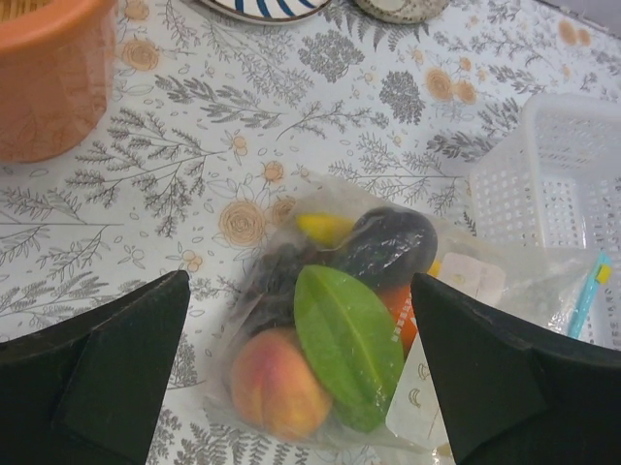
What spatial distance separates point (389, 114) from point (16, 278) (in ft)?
1.17

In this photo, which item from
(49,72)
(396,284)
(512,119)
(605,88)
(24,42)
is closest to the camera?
(24,42)

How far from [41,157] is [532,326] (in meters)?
0.29

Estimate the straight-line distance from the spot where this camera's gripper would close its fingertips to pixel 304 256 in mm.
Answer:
140

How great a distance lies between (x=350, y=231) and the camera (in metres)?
0.29

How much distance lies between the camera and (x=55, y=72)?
16.4 centimetres

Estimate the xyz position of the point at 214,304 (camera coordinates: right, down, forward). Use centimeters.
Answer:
(-7.0, 5.4, 30.1)

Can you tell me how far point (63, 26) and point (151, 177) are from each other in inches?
6.71

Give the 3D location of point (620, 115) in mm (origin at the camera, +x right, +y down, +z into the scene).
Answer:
(324, -123, 384)

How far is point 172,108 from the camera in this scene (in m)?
0.31

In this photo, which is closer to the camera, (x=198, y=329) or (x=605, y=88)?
(x=198, y=329)

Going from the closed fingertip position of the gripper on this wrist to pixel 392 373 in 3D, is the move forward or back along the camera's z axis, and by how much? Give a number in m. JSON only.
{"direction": "forward", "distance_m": 0.075}

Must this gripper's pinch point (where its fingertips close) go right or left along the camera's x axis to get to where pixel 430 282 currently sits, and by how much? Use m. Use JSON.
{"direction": "right", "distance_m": 0.045}

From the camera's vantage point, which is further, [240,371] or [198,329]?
[198,329]

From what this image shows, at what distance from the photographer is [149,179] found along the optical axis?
0.970 ft

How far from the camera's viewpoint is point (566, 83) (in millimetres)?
536

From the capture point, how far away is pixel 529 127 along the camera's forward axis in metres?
0.32

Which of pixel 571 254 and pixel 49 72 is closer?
pixel 49 72

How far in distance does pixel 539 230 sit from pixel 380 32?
26.4 cm

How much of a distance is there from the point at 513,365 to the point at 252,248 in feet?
0.84

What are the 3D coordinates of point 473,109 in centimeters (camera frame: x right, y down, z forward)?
(20.5, -15.1, 45.2)

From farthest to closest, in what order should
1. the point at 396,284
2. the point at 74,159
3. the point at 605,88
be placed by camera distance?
1. the point at 605,88
2. the point at 74,159
3. the point at 396,284

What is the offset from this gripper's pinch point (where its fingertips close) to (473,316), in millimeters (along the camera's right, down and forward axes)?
(45, 3, -52)

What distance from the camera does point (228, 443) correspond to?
289 millimetres

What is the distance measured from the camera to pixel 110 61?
0.23m

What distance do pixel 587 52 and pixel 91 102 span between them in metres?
0.68

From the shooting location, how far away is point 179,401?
28.0cm
